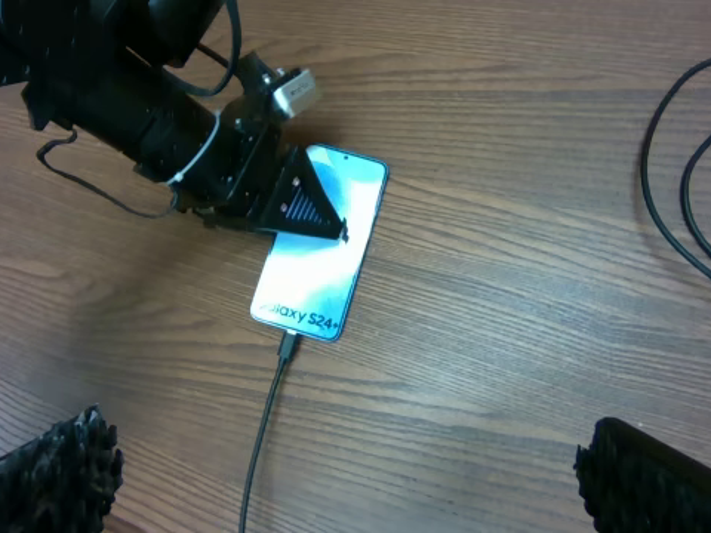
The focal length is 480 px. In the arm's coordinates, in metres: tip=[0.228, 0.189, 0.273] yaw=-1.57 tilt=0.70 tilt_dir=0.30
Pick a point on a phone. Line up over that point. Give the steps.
Phone: at (311, 265)
Spot straight below the gripper: (449, 395)
Error right in the image ≈ -0.111 m
Error up in the image ≈ 0.105 m
Image right, in the arm's axes = (cos(yaw), sin(yaw)) = (cos(-1.57), sin(-1.57)) = (0.001, -1.000)
Image up, in the arm's axes = (-sin(yaw), cos(yaw)) = (1.000, 0.001)
Move = error right × image right + error up × image up = -0.111 × (0.001, -1.000) + 0.105 × (1.000, 0.001) = (0.105, 0.111) m
Target = tip + move = (0.228, 0.189) + (0.105, 0.111) = (0.333, 0.300) m
Length of the move = √(0.105² + 0.111²) = 0.153 m
Lined up to begin with (within 0.02 m)? 0.153 ≥ 0.02, so no
